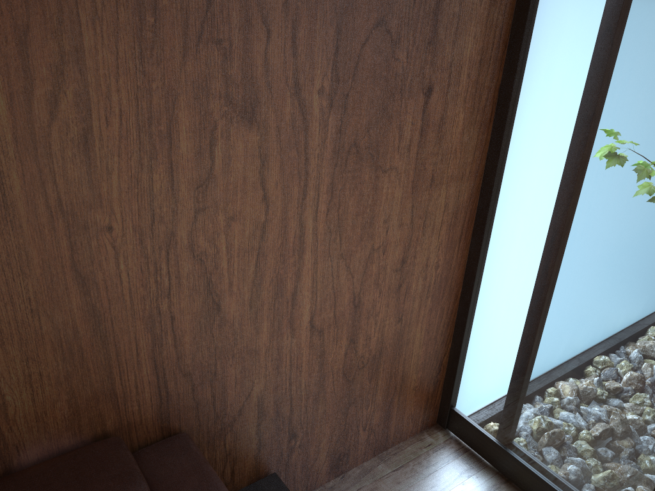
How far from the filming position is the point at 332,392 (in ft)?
5.53

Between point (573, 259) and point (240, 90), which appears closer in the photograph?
point (240, 90)

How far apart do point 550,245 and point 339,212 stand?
0.63 m

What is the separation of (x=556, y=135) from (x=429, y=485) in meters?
1.18

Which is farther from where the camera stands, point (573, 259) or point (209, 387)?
point (573, 259)

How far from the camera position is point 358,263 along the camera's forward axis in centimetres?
154

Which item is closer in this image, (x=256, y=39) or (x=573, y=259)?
(x=256, y=39)

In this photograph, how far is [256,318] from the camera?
1393 mm

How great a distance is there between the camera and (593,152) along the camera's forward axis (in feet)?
4.75

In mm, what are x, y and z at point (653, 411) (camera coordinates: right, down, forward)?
(817, 420, 1463)

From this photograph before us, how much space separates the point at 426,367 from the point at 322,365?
0.49 meters

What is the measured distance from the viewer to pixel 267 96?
1174 millimetres

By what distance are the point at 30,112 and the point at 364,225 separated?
82cm

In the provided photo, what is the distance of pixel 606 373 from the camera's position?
1548mm

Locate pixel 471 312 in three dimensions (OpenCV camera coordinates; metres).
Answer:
(0.45, 0.22, 1.90)

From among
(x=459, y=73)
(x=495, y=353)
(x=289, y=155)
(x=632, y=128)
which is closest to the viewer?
(x=289, y=155)

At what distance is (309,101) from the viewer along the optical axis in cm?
124

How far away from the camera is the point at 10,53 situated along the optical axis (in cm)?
88

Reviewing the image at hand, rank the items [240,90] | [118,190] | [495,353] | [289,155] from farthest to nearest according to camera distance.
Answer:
[495,353]
[289,155]
[240,90]
[118,190]

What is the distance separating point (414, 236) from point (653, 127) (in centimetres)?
65

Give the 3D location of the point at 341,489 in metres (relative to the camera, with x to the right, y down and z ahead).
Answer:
(0.02, 0.78, 1.83)

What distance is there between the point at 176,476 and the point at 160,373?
0.74 feet

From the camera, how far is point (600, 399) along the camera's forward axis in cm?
158
